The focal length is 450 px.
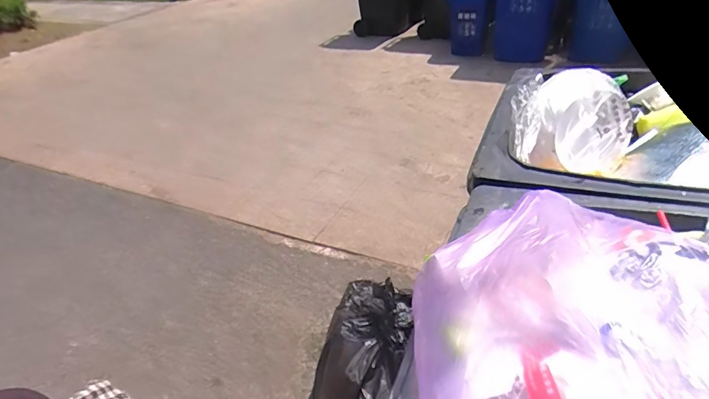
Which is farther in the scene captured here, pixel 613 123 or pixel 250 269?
pixel 250 269

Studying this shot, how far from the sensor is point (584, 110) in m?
0.83

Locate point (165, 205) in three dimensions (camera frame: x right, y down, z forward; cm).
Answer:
(-95.4, 2.9, 226.8)

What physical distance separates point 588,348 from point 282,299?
1633 mm

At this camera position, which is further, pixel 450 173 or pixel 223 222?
pixel 450 173

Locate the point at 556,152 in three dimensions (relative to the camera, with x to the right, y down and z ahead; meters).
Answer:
(0.385, -0.089, 0.854)

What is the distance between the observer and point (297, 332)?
1.70m

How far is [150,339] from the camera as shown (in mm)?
1703

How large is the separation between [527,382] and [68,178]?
254.2cm

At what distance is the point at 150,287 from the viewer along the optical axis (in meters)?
1.88

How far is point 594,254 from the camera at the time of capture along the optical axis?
344mm

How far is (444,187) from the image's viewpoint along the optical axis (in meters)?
2.28

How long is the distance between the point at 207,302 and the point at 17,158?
145.1 cm

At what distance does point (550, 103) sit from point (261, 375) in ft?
4.13

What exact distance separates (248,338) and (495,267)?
146.2 cm

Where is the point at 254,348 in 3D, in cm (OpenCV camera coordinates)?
(-36.6, 54.8, 164.8)

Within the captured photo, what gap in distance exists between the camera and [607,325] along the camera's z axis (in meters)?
0.31

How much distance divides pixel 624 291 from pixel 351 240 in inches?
73.00

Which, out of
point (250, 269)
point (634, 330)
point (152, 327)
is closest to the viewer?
point (634, 330)

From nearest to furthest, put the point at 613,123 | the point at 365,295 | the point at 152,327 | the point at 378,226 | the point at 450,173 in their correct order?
the point at 613,123, the point at 365,295, the point at 152,327, the point at 378,226, the point at 450,173

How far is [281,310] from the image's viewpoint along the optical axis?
180.7cm

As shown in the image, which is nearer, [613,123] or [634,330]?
[634,330]

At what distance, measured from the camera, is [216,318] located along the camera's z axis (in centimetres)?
176.4
